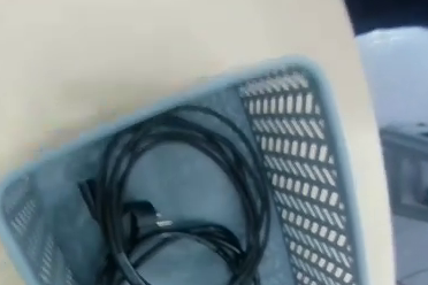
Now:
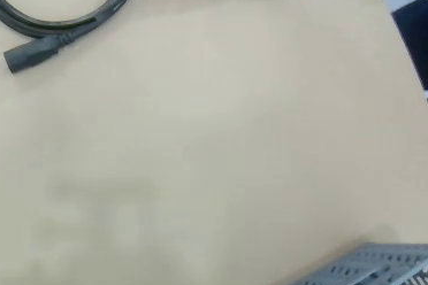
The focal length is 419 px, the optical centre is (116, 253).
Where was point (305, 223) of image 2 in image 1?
[131, 56]
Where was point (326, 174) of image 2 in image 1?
[160, 4]
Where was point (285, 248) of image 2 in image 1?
[105, 83]
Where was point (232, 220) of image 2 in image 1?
[40, 53]
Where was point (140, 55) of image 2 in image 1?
out of view
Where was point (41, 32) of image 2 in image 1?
out of view
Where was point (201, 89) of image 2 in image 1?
out of view
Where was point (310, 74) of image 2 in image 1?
out of view
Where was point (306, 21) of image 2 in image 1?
out of view
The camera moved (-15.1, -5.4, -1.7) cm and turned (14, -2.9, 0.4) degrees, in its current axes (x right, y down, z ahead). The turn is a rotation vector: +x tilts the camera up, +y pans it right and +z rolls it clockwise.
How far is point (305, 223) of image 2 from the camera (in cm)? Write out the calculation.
Match in image 1: (131, 56)
Lens distortion: too large to triangulate
Depth by eye: about 37.0 cm
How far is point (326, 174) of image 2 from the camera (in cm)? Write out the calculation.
Match in image 1: (160, 4)
Lens distortion: too large to triangulate
Depth by eye: about 36.7 cm
